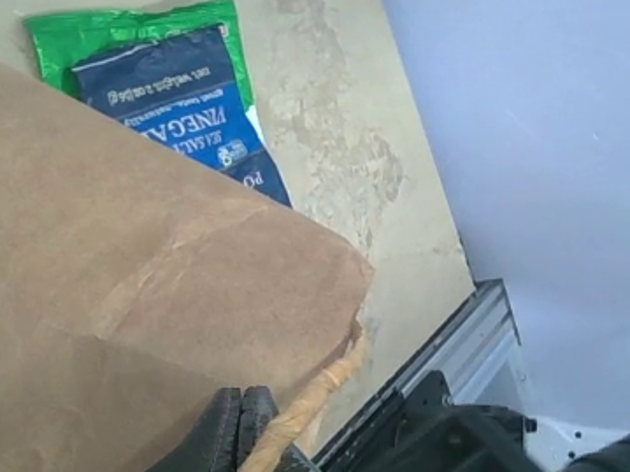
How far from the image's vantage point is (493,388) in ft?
2.880

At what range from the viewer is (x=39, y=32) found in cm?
47.1

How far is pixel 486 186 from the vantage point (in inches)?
34.38

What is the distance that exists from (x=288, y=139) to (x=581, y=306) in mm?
451

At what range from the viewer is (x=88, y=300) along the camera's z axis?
185 mm

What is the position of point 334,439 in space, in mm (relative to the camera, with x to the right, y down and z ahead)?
(18, 197, 651)

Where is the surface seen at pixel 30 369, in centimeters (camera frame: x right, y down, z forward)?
(-7.5, 3.5, 17.4)

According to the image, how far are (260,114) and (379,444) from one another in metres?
0.346

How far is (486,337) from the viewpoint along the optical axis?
0.880 m

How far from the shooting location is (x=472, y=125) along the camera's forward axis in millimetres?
854

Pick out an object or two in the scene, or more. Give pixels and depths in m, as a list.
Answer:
- green packet (123, 34): 0.519 m

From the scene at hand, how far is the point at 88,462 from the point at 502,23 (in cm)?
73.9

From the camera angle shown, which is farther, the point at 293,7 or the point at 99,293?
the point at 293,7

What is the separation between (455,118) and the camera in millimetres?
863

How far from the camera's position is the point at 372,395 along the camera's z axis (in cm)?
70.5

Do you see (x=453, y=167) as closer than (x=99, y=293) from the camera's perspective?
No

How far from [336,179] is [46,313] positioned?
1.759 feet

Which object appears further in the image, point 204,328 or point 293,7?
point 293,7
